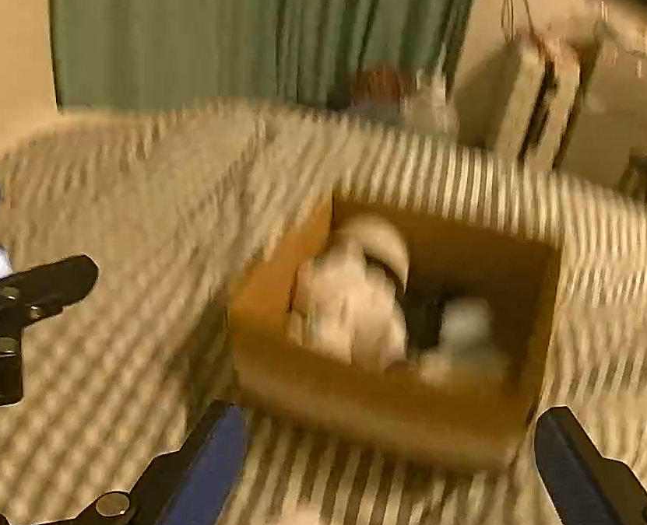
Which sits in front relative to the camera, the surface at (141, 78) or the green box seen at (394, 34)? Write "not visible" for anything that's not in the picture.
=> not visible
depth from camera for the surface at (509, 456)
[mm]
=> 264 millimeters.
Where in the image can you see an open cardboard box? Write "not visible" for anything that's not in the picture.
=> (392, 397)
